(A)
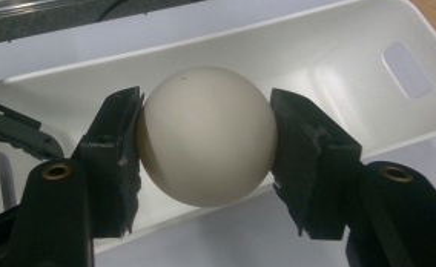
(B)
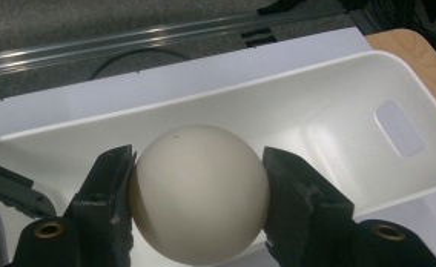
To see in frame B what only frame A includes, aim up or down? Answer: Down.
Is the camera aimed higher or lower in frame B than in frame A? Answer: Higher.
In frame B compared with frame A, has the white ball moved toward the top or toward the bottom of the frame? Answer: Toward the bottom.
